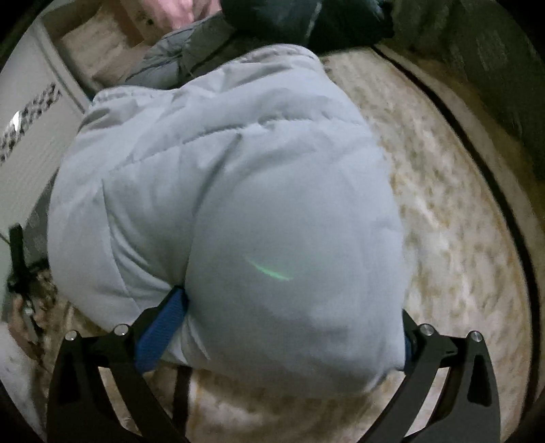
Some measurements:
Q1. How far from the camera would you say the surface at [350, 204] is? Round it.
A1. It's 7 centimeters away.

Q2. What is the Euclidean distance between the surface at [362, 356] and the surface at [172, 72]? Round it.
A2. They're about 107 centimeters apart.

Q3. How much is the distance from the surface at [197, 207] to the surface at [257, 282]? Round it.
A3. They're about 4 centimeters apart.

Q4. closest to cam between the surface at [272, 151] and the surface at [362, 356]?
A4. I'd say the surface at [362, 356].

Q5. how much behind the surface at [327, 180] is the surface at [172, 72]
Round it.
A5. It's 60 centimeters deeper.

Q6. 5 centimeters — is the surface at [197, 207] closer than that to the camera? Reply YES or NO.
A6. NO

